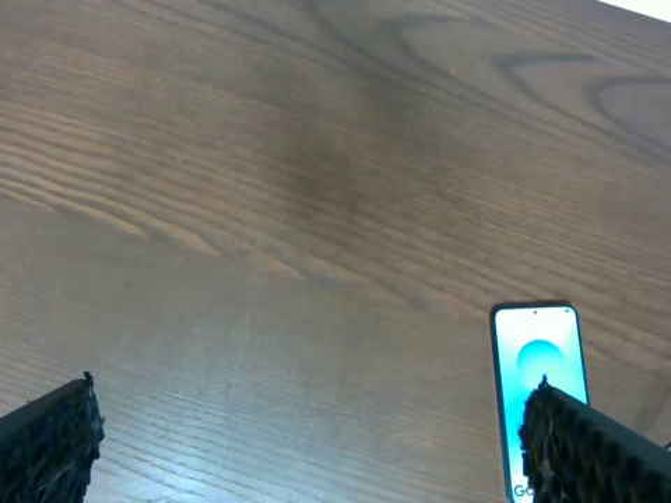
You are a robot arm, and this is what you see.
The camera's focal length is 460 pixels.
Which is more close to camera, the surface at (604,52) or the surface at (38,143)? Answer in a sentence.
In this photo, of the surface at (604,52) and the surface at (38,143), the one closer to the camera is the surface at (38,143).
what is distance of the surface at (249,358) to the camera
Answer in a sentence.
The z-distance from the camera to the surface at (249,358) is 35.8 cm.
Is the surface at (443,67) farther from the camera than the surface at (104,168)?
yes
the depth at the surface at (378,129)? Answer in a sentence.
The surface at (378,129) is at a depth of 40.8 cm.
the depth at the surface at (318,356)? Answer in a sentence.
Along the camera's viewing axis, the surface at (318,356) is 36.5 cm out.
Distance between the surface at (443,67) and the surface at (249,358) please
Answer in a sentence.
A string stretched from the surface at (443,67) to the surface at (249,358) would measure 31.6 cm.
